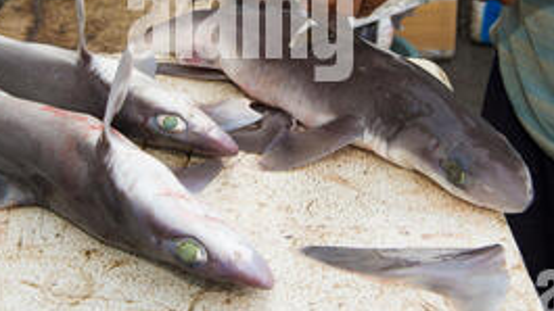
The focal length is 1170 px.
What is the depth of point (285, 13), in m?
1.583
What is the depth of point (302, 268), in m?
1.212
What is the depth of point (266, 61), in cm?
151.1
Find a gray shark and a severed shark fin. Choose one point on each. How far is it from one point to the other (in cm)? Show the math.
Gray shark: pixel (67, 168), depth: about 128.7 cm
Severed shark fin: pixel (431, 272), depth: about 119.7 cm
Gap across the image: about 39.6 cm
Depth gap = 128.7 - 119.7 = 9.0 cm
Distance = sqrt(gap across the image^2 + depth gap^2) = sqrt(39.6^2 + 9.0^2) = 40.6 cm
